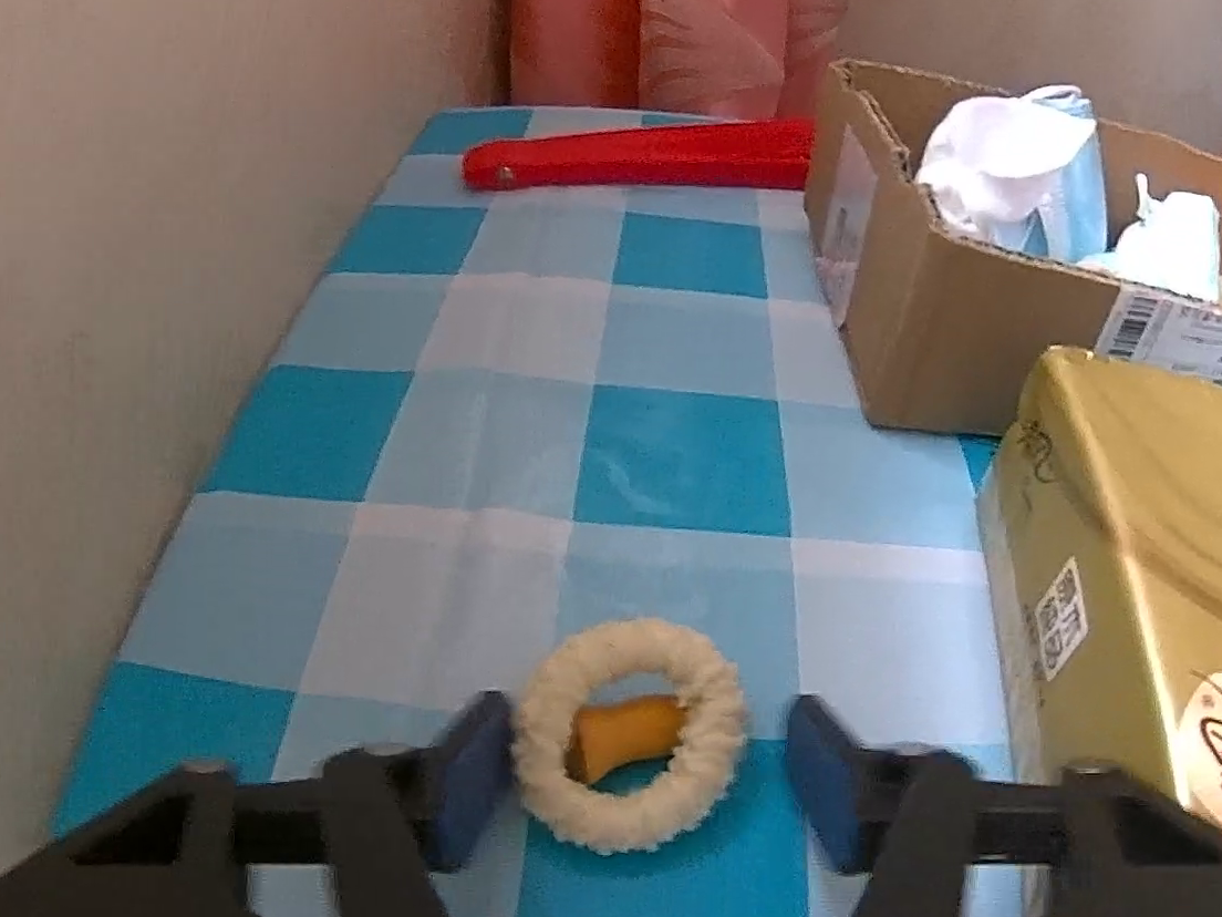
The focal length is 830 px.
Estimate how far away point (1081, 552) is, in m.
0.15
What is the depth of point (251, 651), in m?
0.18
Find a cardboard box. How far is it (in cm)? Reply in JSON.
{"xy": [946, 323], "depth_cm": 20.6}
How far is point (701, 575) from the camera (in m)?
0.20
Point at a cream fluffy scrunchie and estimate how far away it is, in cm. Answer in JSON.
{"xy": [602, 653], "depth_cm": 14.7}
